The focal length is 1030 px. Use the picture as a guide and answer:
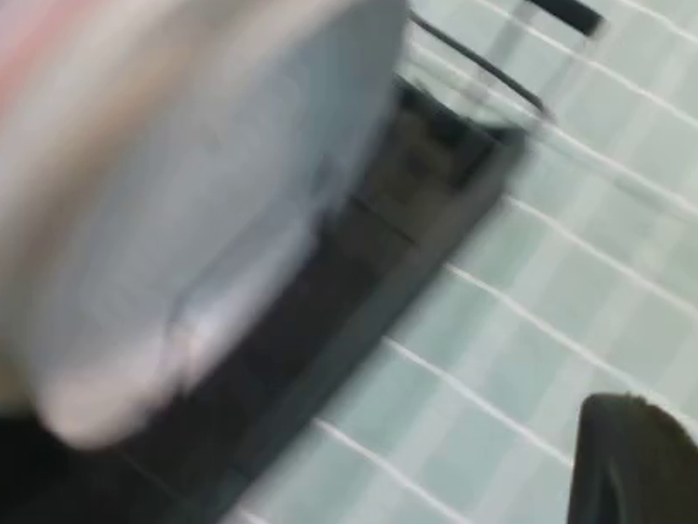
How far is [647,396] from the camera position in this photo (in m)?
0.452

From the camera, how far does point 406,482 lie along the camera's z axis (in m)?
0.423

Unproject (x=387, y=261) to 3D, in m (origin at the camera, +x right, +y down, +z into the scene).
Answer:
(0.017, 0.000, 0.459)

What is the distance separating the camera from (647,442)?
0.099 m

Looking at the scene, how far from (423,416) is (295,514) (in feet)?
0.223

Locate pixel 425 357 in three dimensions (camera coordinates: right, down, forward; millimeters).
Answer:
(33, 41, 449)

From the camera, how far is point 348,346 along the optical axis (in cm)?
44.2

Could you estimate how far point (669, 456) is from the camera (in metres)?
0.096

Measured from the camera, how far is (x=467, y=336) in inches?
17.92

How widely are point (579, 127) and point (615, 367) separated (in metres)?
0.123

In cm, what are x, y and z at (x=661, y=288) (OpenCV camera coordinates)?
(14.0, 1.2, 47.6)

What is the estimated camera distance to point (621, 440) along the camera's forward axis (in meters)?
0.100

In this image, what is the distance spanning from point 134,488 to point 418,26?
0.265m

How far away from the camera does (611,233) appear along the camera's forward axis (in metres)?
0.486

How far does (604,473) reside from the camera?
0.333 feet

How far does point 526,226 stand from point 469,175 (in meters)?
0.035

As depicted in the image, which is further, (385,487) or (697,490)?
(385,487)

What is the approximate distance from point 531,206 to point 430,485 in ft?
0.469

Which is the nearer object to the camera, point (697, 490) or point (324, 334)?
point (697, 490)

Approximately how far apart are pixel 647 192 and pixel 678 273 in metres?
0.042

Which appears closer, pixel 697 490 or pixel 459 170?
pixel 697 490
